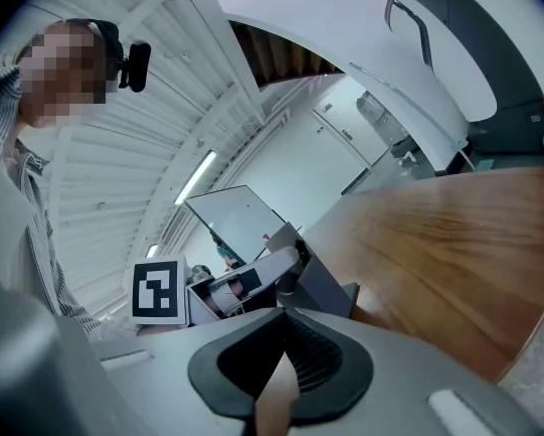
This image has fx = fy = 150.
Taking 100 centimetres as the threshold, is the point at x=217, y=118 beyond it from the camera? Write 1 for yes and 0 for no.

1

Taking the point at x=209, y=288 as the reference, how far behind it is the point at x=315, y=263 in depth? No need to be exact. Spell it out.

Seven centimetres

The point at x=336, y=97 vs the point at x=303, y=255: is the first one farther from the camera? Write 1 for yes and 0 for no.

1

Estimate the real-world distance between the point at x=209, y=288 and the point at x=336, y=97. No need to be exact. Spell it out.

Four hundred twenty-seven centimetres

